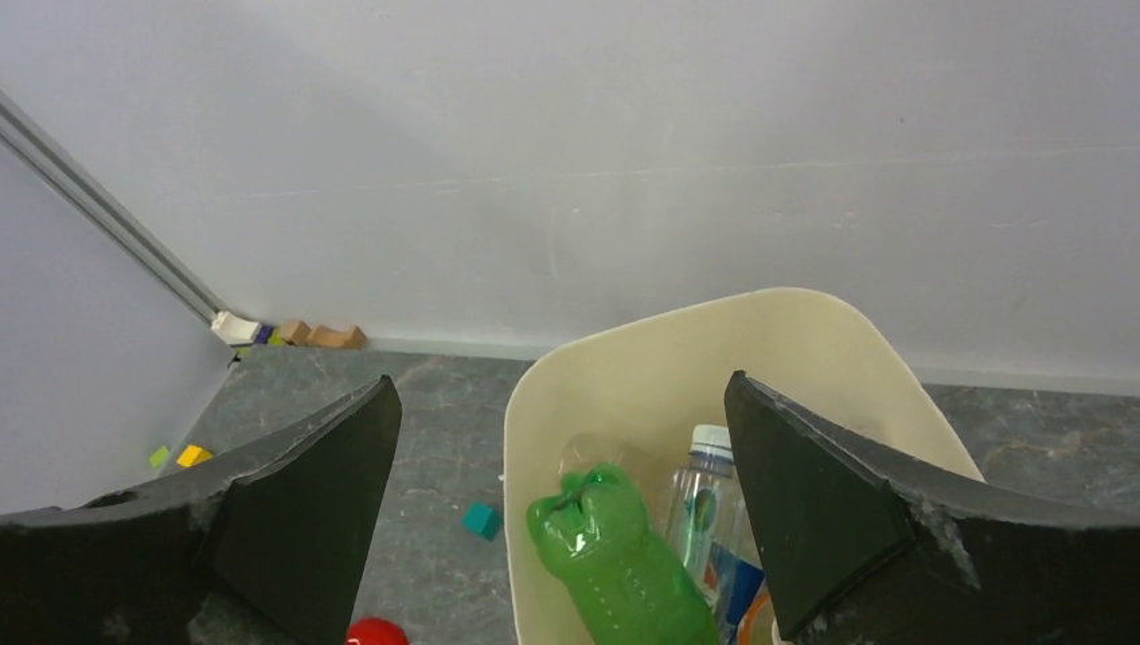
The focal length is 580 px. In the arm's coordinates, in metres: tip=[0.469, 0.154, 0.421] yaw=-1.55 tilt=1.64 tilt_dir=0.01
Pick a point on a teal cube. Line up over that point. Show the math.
Teal cube: at (480, 520)
Spot straight below the gripper: (655, 603)
Error right in the picture ≈ -0.180 m
Error up in the picture ≈ 0.150 m
Picture right, in the arm's axes = (cos(yaw), sin(yaw)) = (cos(-1.55), sin(-1.55)) = (0.021, -1.000)
Picture up, in the arm's axes = (-sin(yaw), cos(yaw)) = (1.000, 0.021)
Move = error right × picture right + error up × picture up = -0.180 × (0.021, -1.000) + 0.150 × (1.000, 0.021) = (0.146, 0.183) m
Target = tip + move = (0.469, 0.154) + (0.146, 0.183) = (0.615, 0.337) m
Length of the move = √(0.146² + 0.183²) = 0.234 m
Lined up before the move (within 0.02 m)? 0.234 ≥ 0.02, so no
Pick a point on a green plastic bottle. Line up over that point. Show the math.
Green plastic bottle: at (604, 551)
Spot straight below the gripper: (655, 603)
Error right in the picture ≈ -0.019 m
Error up in the picture ≈ 0.018 m
Picture right, in the arm's axes = (cos(yaw), sin(yaw)) = (cos(-1.55), sin(-1.55)) = (0.021, -1.000)
Picture up, in the arm's axes = (-sin(yaw), cos(yaw)) = (1.000, 0.021)
Move = error right × picture right + error up × picture up = -0.019 × (0.021, -1.000) + 0.018 × (1.000, 0.021) = (0.018, 0.019) m
Target = tip + move = (0.469, 0.154) + (0.018, 0.019) = (0.487, 0.173) m
Length of the move = √(0.018² + 0.019²) = 0.026 m
Lined up before the move (within 0.02 m)? 0.026 ≥ 0.02, so no
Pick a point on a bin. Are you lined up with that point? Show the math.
Bin: at (631, 383)
Spot straight below the gripper: (655, 603)
Error right in the picture ≈ -0.004 m
Error up in the picture ≈ 0.142 m
Picture right, in the arm's axes = (cos(yaw), sin(yaw)) = (cos(-1.55), sin(-1.55)) = (0.021, -1.000)
Picture up, in the arm's axes = (-sin(yaw), cos(yaw)) = (1.000, 0.021)
Move = error right × picture right + error up × picture up = -0.004 × (0.021, -1.000) + 0.142 × (1.000, 0.021) = (0.142, 0.007) m
Target = tip + move = (0.469, 0.154) + (0.142, 0.007) = (0.611, 0.161) m
Length of the move = √(0.142² + 0.007²) = 0.142 m
Lined up (within 0.02 m)? 0.142 ≥ 0.02, so no
